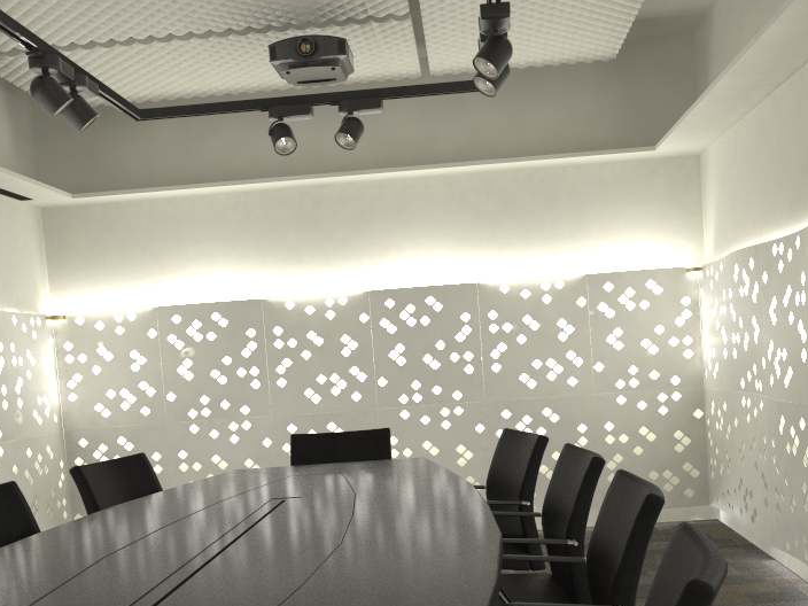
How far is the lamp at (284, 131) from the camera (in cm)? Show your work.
Edge pixels: (289, 104), (289, 155)
Actual span ≈ 20.3 cm
Span in pixels = 155 - 104 = 51 px
Focal length ≈ 1020 px
Depth = focal length × actual span / span in pixels = 1020 × 20.3 / 51 = 406.0 cm
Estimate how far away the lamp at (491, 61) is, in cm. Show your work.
Edge pixels: (508, 39), (477, 89)
Actual span ≈ 19.3 cm
Span in pixels = √((508 - 477)² + (89 - 39)²) = 59 px
Depth = focal length × actual span / span in pixels = 1020 × 19.3 / 59 = 333.7 cm
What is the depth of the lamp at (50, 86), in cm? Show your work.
Edge pixels: (35, 49), (55, 115)
Actual span ≈ 21.9 cm
Span in pixels = √((55 - 35)² + (115 - 49)²) = 69 px
Depth = focal length × actual span / span in pixels = 1020 × 21.9 / 69 = 323.7 cm
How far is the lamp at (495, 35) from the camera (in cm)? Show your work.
Edge pixels: (500, 1), (489, 79)
Actual span ≈ 24.2 cm
Span in pixels = √((500 - 489)² + (79 - 1)²) = 79 px
Depth = focal length × actual span / span in pixels = 1020 × 24.2 / 79 = 312.5 cm
